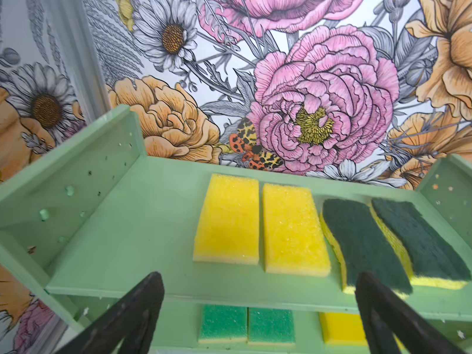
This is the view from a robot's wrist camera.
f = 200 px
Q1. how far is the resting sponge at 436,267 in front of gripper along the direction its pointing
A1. Around 8.7 centimetres forward.

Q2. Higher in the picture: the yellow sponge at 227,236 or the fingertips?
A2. In the picture, the yellow sponge at 227,236 appears higher than the fingertips.

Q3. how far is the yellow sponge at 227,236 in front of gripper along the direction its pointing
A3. Around 10.1 centimetres forward.

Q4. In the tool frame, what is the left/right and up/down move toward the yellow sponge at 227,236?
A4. To line the gripper up with the yellow sponge at 227,236 in its own frame, it should move 3.4 centimetres left and 6.7 centimetres down.

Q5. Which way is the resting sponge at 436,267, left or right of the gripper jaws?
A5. Right.

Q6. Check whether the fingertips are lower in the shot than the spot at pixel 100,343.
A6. No.

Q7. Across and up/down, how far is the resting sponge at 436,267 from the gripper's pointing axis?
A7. In the gripper frame, pointing the fingers straight at the resting sponge at 436,267 calls for a shift of 19.5 centimetres right and 10.0 centimetres down.

